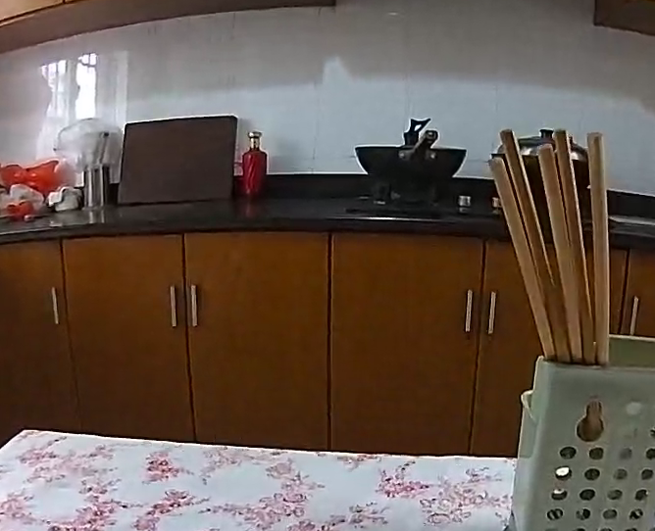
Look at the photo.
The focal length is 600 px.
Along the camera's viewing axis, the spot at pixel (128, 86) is 2.0 m out.
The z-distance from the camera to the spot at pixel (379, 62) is 1.9 m.
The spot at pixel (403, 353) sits 1.5 m from the camera.
